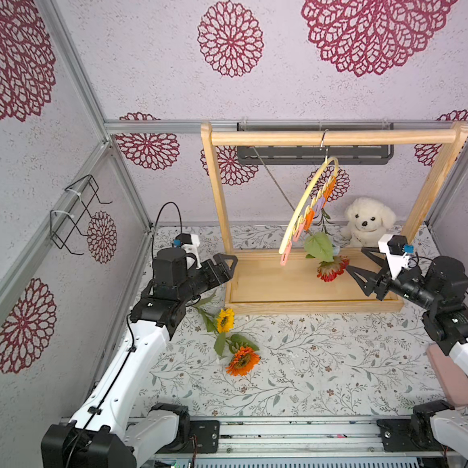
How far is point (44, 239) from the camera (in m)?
0.689
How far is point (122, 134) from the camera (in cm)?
98.3
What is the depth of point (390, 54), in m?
0.812
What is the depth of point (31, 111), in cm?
68.7
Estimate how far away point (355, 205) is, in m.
1.024
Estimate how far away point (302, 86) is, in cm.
87.1
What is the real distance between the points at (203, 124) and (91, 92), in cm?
51.1
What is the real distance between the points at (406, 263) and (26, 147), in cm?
86.3
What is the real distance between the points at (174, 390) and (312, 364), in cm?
39.5
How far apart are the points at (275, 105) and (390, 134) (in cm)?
42.8
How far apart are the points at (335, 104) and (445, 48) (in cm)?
30.8
